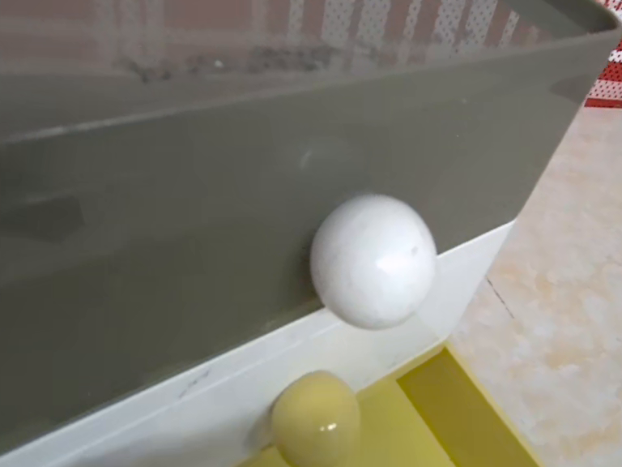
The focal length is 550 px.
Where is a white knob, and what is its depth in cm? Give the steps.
Pixel: (372, 251)
Opposite edges: (352, 323), (393, 199)
Span in pixels = sqrt((393 - 352)^2 + (323 - 199)^2) = 131 px
Physical span: about 2.7 cm
Distance = focal length * physical span / span in pixels = 550 * 2.7 / 131 = 11.3 cm
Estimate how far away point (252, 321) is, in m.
0.13
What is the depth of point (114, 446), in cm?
13.1
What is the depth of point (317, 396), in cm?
16.6
